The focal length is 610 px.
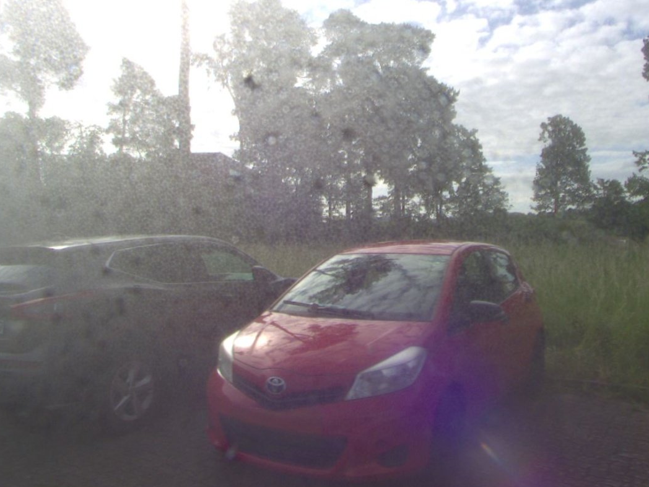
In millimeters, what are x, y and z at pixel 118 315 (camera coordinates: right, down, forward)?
(-1646, 546, 4853)

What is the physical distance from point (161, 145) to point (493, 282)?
65.2 meters

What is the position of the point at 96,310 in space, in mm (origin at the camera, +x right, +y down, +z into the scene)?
(-1776, 503, 4743)

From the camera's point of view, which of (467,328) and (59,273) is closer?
(467,328)

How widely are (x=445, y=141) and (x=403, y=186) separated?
27.1 ft

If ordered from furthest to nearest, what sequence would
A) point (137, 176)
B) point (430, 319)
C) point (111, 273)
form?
point (137, 176) → point (111, 273) → point (430, 319)

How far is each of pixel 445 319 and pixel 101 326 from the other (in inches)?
104

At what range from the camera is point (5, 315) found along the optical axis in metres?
4.62

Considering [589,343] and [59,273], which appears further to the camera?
[589,343]

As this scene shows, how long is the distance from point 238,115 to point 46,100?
24036 mm

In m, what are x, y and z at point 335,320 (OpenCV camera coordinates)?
(0.08, 0.52, 4.30)

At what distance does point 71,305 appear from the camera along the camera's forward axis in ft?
15.2

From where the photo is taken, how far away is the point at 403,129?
5411 centimetres

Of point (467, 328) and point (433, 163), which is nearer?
point (467, 328)

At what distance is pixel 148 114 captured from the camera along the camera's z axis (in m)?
69.2

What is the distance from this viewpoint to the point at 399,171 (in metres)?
50.8

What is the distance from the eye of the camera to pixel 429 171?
48.8 metres

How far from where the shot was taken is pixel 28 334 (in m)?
4.60

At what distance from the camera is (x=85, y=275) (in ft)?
16.0

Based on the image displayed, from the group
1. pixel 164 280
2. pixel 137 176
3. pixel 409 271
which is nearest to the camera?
pixel 164 280

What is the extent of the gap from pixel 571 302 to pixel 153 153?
65.9 m

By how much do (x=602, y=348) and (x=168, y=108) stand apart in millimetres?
65654

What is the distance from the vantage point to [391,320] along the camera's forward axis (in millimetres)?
4116
